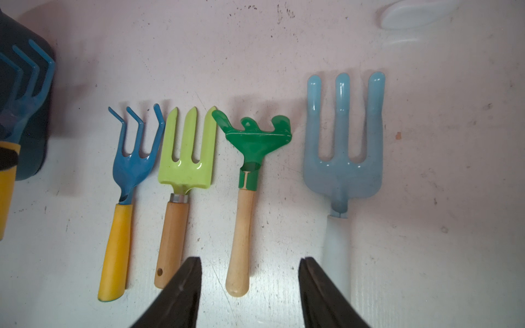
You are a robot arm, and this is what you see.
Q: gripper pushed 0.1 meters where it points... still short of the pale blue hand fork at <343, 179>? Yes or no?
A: no
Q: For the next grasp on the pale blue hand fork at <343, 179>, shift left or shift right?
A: right
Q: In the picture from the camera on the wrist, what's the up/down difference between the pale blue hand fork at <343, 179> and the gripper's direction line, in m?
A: 0.004 meters up
